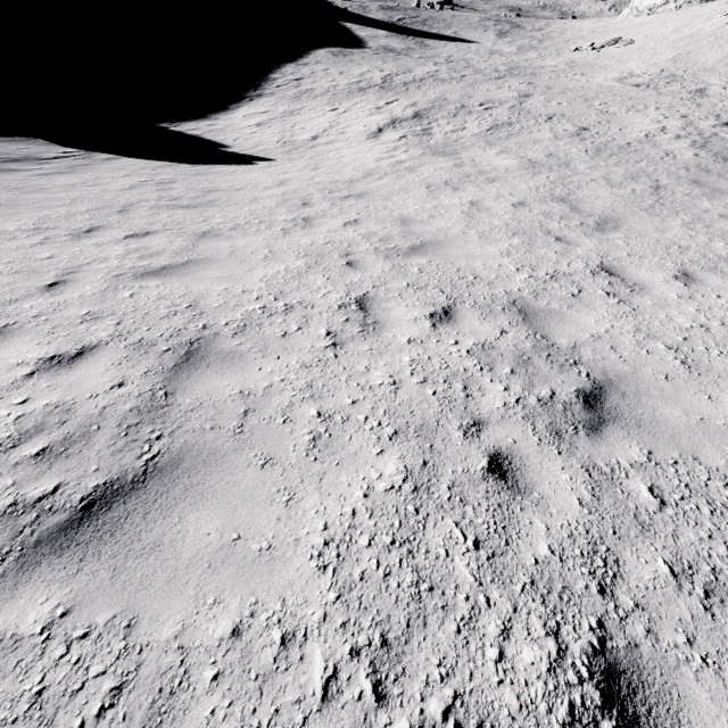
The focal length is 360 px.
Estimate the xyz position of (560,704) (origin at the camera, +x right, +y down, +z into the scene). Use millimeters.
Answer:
(932, 1618, 1729)

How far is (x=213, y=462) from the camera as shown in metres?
2.73

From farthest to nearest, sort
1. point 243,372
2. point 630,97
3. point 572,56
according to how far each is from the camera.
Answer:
point 572,56 > point 630,97 > point 243,372

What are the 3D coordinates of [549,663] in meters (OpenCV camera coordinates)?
(0.95, 1.52, 1.85)

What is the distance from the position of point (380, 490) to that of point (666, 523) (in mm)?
1974

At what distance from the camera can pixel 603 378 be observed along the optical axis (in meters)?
3.79

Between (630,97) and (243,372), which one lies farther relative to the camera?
(630,97)

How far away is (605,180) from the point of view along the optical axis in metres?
10.2

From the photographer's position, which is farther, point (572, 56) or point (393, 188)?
point (572, 56)

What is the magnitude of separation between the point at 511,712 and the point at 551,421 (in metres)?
2.14

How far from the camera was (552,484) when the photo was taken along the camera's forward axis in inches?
107

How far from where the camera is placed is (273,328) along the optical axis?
4.32 m

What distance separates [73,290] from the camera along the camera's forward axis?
15.6 feet

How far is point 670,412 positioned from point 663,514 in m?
1.31

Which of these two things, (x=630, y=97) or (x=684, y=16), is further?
(x=684, y=16)

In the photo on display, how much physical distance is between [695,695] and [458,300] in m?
4.11

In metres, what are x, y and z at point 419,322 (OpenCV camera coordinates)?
(0.69, -0.52, 4.53)

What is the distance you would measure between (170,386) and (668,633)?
12.9 ft

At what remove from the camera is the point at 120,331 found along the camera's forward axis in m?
4.03

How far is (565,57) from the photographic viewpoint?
35188 mm

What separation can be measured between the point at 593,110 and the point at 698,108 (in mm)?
4999

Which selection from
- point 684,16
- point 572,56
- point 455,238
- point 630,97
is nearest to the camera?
point 455,238

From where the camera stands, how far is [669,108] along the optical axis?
57.3 ft
